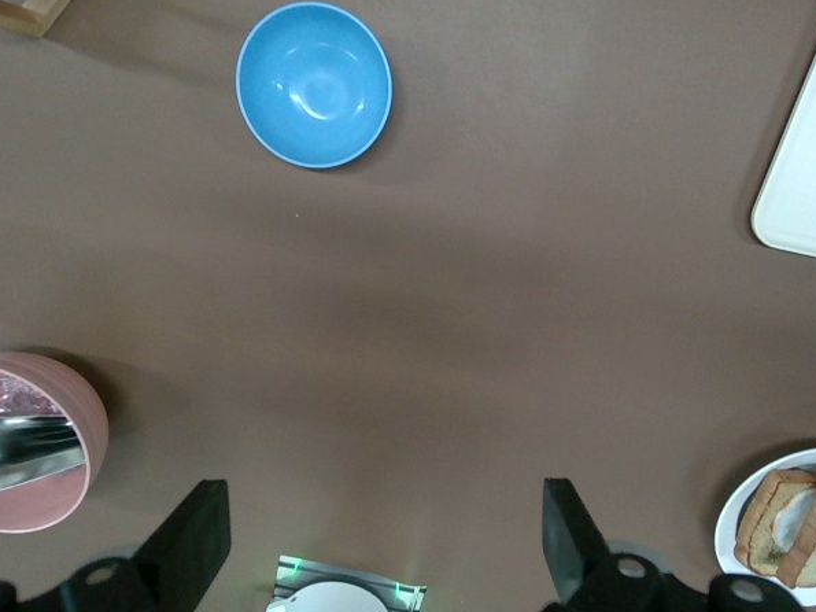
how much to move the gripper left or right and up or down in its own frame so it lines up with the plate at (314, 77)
Left by 87mm, then up by 226mm
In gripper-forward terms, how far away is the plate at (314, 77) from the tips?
339mm
